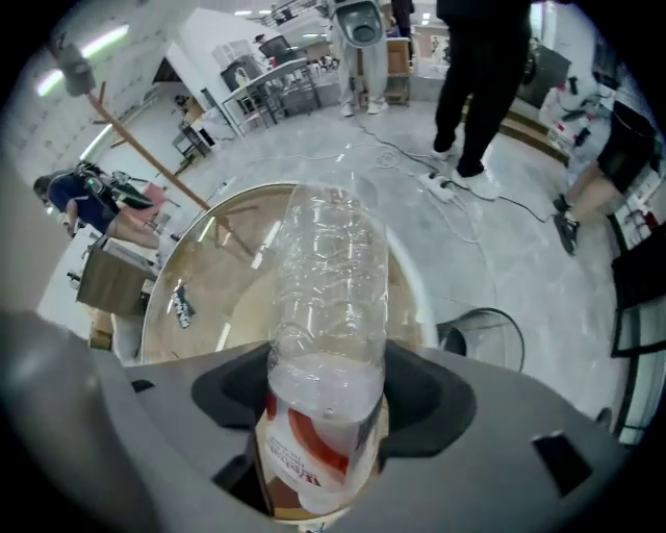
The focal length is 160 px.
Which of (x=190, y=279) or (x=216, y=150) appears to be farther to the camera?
(x=216, y=150)

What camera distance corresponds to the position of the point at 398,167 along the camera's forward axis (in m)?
0.848

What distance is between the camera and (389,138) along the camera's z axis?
1.003 metres

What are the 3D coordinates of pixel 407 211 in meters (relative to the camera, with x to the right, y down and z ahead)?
(0.374, -0.252, 0.709)

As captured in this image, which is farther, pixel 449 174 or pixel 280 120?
pixel 280 120

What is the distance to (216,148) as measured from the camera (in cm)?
247.3

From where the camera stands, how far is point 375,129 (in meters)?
1.116

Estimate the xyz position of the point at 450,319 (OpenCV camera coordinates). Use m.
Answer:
(0.445, 0.210, 0.488)

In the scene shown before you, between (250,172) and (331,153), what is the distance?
87.4 cm

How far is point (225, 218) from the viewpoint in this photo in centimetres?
34.8

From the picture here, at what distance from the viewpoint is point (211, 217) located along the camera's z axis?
338 millimetres

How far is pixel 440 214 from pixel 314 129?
5.309 feet

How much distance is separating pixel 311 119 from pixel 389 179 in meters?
1.732

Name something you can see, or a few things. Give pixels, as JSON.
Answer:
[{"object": "clear plastic bottle", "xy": [328, 313]}, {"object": "bin", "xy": [487, 330]}]

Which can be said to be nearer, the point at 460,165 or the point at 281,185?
the point at 281,185

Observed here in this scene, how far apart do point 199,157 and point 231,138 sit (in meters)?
1.617

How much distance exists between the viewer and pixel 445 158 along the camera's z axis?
0.785 m

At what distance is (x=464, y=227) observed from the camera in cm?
59.8
